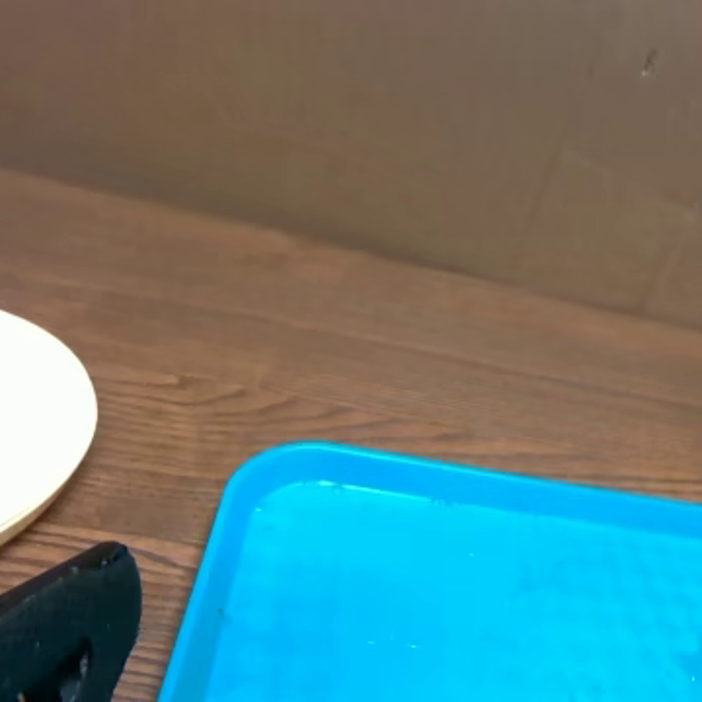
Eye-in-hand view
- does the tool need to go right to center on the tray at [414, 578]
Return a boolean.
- false
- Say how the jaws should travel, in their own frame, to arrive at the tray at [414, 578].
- left by 0.014 m; down by 0.152 m; forward by 0.148 m
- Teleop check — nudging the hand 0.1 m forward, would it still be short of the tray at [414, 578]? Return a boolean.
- true
